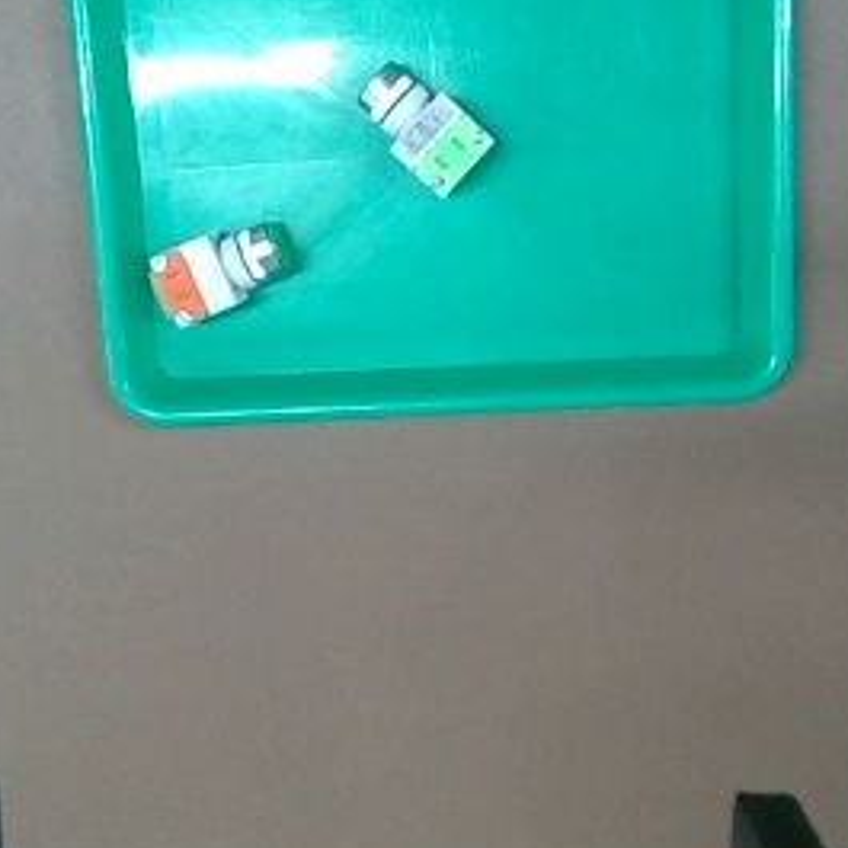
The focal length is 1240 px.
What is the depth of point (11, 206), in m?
0.62
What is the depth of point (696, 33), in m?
0.60
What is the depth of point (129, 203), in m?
0.61
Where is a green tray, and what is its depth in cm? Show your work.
Location: (596, 4)
Endpoints: (89, 157), (789, 126)
Size in pixels = sqrt((789 - 89)^2 + (157 - 126)^2) = 701 px
Physical size: about 33.4 cm
Distance = focal length * physical size / size in pixels = 1240 * 33.4 / 701 = 59.1 cm
